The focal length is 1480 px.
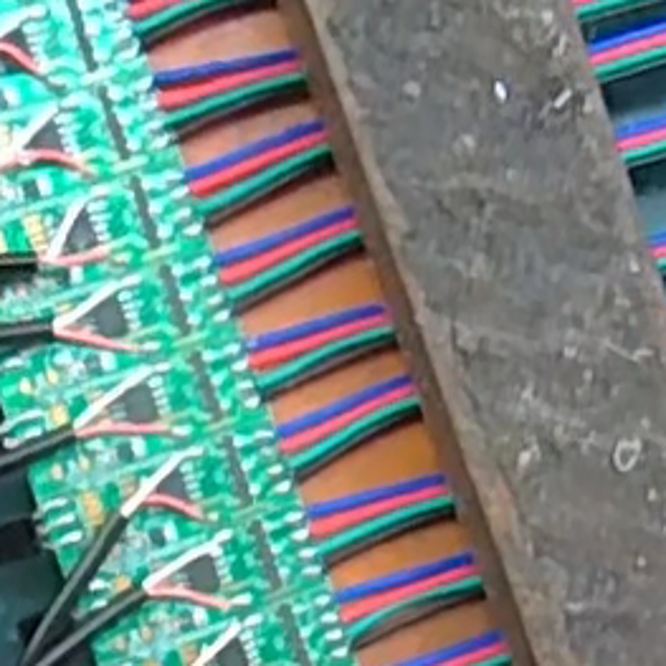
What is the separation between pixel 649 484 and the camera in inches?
7.31

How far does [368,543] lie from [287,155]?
0.054 meters

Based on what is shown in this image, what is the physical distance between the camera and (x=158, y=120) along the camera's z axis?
20.1 centimetres

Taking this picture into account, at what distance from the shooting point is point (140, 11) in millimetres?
202

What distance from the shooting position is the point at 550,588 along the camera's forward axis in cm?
18.4

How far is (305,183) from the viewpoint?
0.665 feet

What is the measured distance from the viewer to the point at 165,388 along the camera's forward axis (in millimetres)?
200

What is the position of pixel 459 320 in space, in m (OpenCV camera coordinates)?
(0.016, -0.002, 0.184)

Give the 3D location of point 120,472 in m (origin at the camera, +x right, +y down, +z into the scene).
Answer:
(-0.028, 0.019, 0.199)

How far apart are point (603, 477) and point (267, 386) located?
4.7 centimetres

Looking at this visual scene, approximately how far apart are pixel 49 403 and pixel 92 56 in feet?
0.150

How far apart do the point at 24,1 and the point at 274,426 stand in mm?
64

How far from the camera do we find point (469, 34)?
0.186 m

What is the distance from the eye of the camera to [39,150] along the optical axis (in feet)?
0.652

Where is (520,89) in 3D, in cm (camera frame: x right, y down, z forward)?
(2.3, -3.0, 18.6)

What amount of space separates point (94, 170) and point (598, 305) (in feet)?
0.224

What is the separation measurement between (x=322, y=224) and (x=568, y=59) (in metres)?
0.039

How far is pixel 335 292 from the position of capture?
0.203 metres
